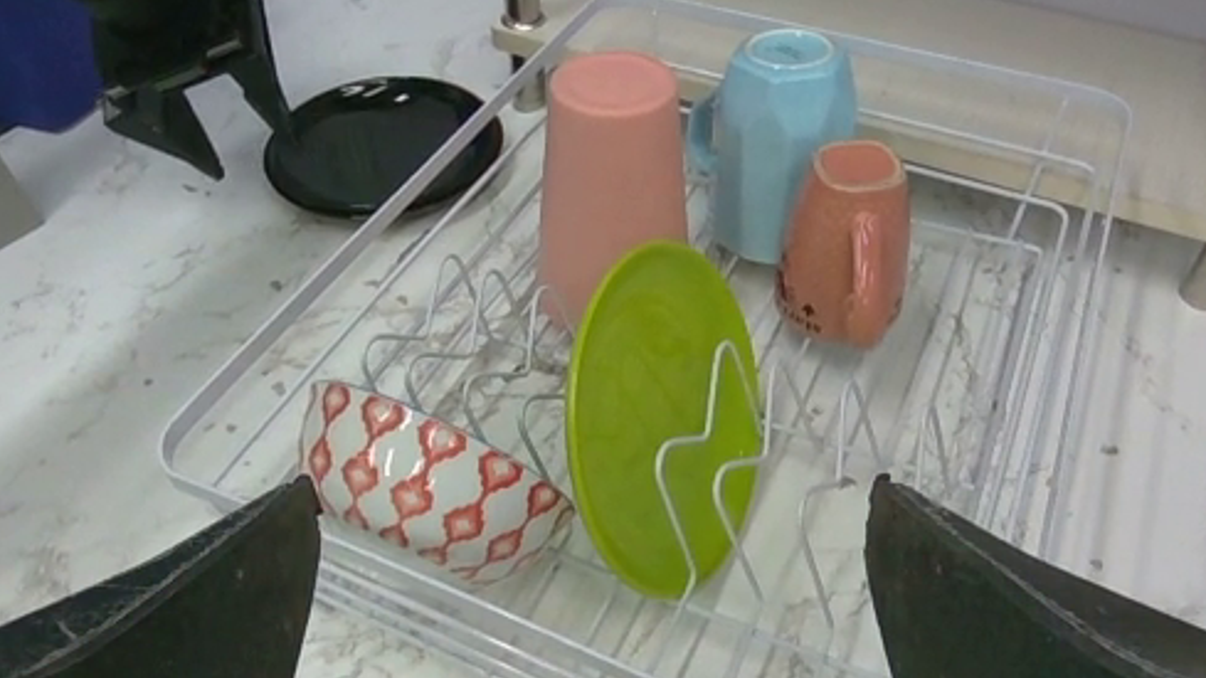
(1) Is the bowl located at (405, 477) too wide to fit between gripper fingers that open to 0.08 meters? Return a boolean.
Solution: False
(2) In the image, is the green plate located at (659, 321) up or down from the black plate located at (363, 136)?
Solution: down
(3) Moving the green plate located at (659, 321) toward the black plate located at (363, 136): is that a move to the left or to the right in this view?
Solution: left
